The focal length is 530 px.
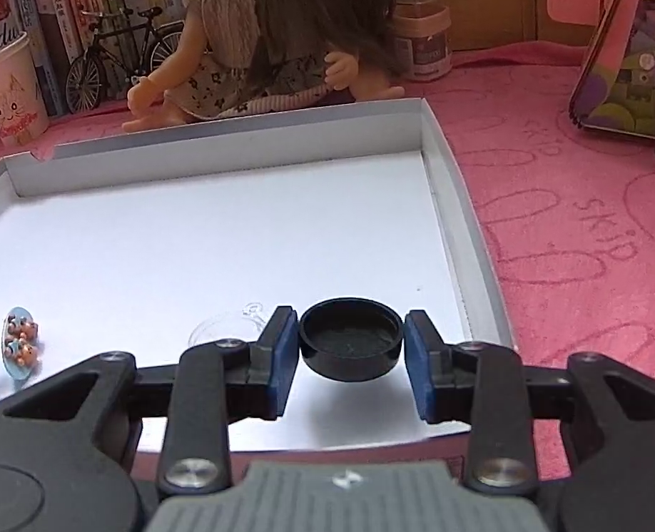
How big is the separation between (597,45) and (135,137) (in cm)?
29.7

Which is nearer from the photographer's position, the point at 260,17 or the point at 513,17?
the point at 260,17

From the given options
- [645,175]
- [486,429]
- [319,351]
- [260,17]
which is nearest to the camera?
[486,429]

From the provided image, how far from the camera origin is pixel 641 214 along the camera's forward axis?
0.23m

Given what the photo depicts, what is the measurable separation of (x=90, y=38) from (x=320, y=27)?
0.28m

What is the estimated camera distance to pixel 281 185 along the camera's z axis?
303 millimetres

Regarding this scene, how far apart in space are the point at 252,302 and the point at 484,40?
1.121 feet

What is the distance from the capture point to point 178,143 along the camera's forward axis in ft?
1.05

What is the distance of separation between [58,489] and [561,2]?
365 millimetres

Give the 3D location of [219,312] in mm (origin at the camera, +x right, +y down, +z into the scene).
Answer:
(-47, 21, 227)

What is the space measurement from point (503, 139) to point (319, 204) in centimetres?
12.9

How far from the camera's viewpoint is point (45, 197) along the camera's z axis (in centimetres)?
33.7

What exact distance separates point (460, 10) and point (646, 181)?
248 mm

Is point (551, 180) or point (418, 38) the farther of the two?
point (418, 38)

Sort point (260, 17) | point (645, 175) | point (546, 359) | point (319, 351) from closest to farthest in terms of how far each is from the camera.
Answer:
point (319, 351), point (546, 359), point (645, 175), point (260, 17)

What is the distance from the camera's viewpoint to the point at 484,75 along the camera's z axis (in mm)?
410

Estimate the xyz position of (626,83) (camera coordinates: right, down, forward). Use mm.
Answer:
(182, -106, 271)

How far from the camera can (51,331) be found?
0.746 feet

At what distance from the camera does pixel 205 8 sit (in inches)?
14.76

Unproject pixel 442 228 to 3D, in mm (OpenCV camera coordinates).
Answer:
(55, -17, 250)

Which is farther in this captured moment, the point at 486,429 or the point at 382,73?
the point at 382,73

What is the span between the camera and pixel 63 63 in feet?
1.59

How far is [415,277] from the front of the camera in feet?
0.74
